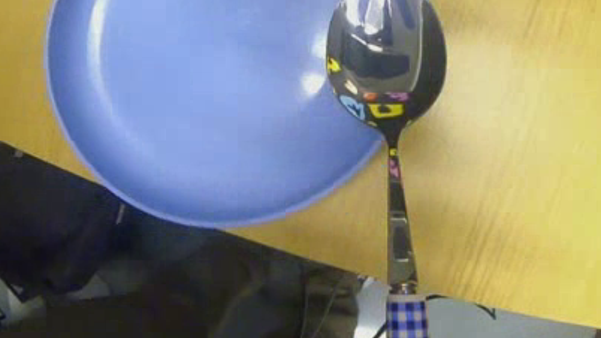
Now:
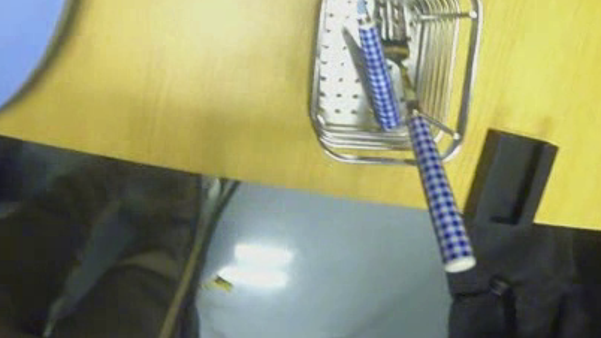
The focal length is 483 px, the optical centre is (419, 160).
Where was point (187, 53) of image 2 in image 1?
[532, 165]
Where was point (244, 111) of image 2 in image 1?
[587, 241]
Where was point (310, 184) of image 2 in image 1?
out of view
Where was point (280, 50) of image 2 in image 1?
out of view
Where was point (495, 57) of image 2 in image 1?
out of view
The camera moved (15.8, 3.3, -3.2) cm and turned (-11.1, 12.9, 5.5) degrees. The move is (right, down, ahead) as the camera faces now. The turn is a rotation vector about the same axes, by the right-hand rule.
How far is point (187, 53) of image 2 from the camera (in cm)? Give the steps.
Match in image 1: (532, 165)
Lens distortion: too large to triangulate
Depth by eye ≈ 29.4 cm
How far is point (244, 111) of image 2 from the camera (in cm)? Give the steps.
Match in image 1: (587, 241)
Lens distortion: too large to triangulate
Depth by eye ≈ 31.7 cm
